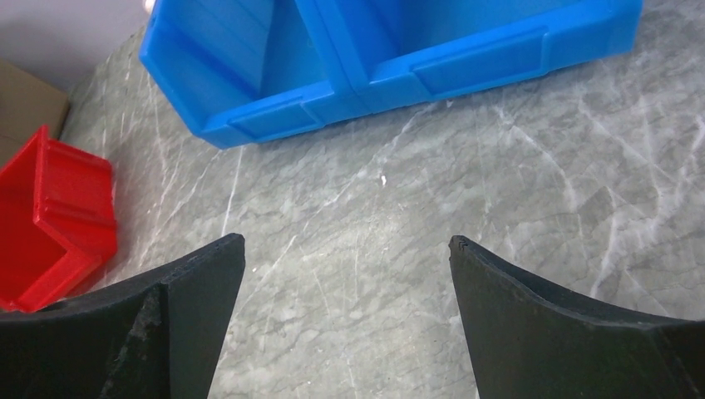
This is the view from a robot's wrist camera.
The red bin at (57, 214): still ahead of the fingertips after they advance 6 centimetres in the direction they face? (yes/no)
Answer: yes
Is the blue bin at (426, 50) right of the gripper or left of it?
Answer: right
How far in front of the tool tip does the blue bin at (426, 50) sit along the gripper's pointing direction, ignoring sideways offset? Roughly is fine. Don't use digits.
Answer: twelve centimetres
